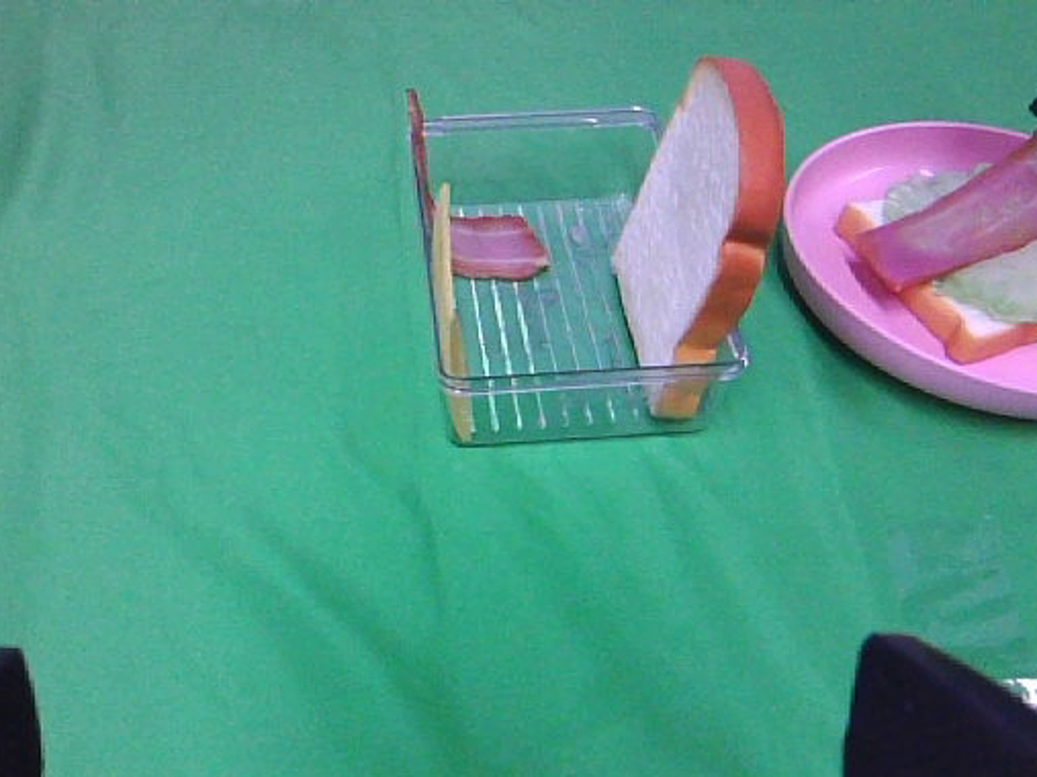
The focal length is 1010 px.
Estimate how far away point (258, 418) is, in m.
0.468
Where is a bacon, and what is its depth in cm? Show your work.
Pixel: (1011, 203)
Opposite edges: (964, 186), (1002, 251)
Apparent span = sqrt((1002 - 964)^2 + (251 - 186)^2) = 75 px
Physical span ≈ 3.6 cm
Distance = focal length * physical span / apparent span = 1010 * 3.6 / 75 = 48.5 cm
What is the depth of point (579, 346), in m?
0.500
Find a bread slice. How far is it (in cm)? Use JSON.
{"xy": [706, 209], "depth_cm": 41.3}
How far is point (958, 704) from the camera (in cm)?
9.9
